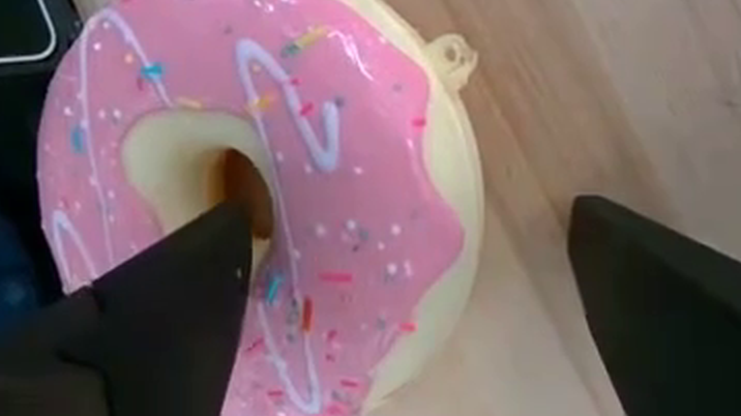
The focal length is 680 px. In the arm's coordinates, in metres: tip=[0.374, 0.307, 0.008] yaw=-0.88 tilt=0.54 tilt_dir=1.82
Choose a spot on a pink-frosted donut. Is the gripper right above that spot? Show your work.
Pink-frosted donut: pixel (265, 249)
Going straight down, the gripper lands at: (431, 234)
Offset right in the image ≈ -0.021 m
Offset up in the image ≈ -0.002 m
Image right, in the arm's axes = (cos(yaw), sin(yaw)) = (cos(-0.88), sin(-0.88)) = (0.637, -0.771)
Image up, in the arm's axes = (-sin(yaw), cos(yaw)) = (0.771, 0.637)
Move = offset right × image right + offset up × image up = -0.021 × (0.637, -0.771) + (-0.002) × (0.771, 0.637) = (-0.015, 0.015) m
Target = tip + move = (0.374, 0.307) + (-0.015, 0.015) = (0.359, 0.322) m
Length of the move = √((-0.015)² + 0.015²) = 0.021 m
Lined up (within 0.02 m)? 0.021 ≥ 0.02, so no
